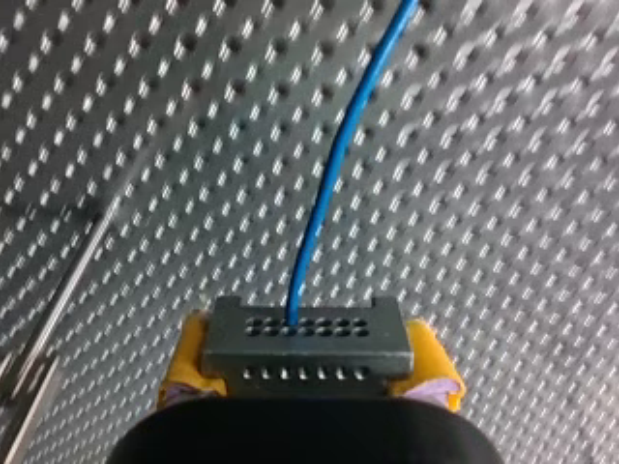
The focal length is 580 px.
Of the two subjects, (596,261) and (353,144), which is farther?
(596,261)

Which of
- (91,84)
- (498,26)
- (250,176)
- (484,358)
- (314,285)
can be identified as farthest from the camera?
(484,358)

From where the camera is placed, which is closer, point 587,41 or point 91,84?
point 587,41

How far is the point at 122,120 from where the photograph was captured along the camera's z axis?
282mm

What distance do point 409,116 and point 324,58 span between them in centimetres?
4.7

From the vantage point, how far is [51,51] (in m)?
0.261

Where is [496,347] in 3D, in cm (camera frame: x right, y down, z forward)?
(11.8, 7.3, 37.0)

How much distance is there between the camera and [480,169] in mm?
285

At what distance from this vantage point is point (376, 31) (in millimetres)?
244

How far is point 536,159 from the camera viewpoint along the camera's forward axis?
27.9cm

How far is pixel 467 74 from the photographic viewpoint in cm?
25.4

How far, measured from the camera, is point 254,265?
0.339 meters

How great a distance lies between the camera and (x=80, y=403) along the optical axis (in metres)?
0.454

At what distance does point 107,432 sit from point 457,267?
1.073 ft

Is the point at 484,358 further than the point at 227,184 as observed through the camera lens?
Yes

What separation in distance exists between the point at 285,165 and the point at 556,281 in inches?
6.54

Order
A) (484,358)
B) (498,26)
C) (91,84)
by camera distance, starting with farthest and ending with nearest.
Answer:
(484,358) → (91,84) → (498,26)

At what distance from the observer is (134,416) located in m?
0.459

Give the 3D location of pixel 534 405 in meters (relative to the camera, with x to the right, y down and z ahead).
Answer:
(0.157, 0.121, 0.407)

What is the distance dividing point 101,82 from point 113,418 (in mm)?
300

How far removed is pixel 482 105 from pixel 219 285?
18.2 cm

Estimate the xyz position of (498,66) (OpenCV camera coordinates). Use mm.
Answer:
(80, -70, 251)

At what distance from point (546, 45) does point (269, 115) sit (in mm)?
121
